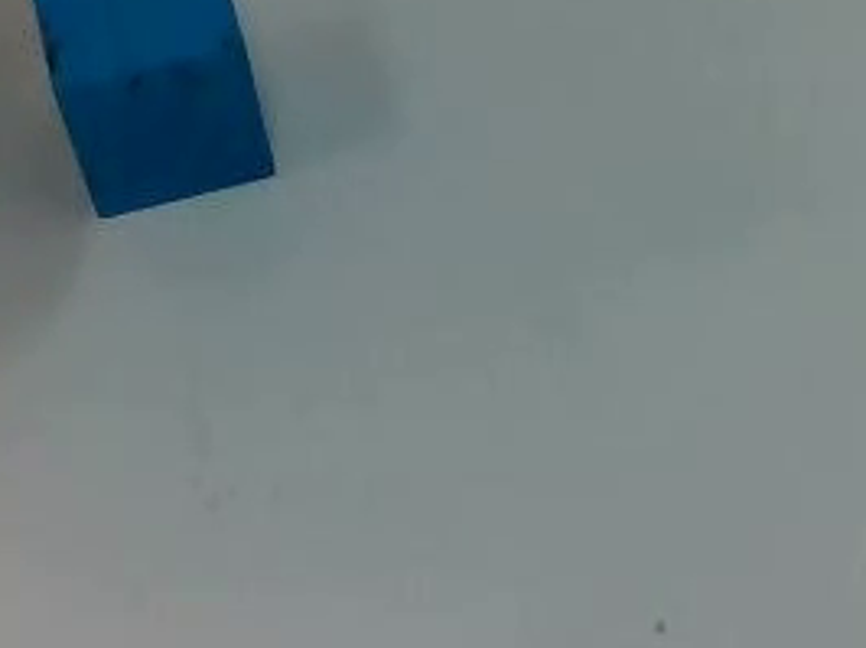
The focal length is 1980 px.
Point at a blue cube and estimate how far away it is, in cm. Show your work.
Position in the image: (148, 60)
Edge pixels: (58, 93), (244, 46)
Size in the image = sqrt((244 - 58)^2 + (93 - 46)^2) = 192 px
Real size: about 4.7 cm
Distance = focal length * real size / size in the image = 1980 * 4.7 / 192 = 48.5 cm
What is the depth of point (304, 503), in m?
0.470
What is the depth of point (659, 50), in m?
0.565
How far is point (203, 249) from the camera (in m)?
0.523
